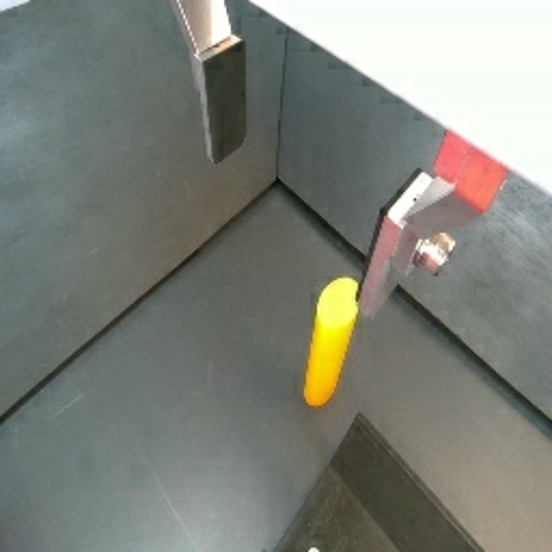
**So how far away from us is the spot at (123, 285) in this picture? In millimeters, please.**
325 mm

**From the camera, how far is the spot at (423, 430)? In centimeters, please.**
28.1 cm

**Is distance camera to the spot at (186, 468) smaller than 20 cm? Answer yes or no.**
no

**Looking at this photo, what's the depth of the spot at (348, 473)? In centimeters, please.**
25.3 cm

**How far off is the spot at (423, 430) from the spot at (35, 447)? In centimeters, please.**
32.0 cm

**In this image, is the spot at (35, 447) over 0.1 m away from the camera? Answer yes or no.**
yes

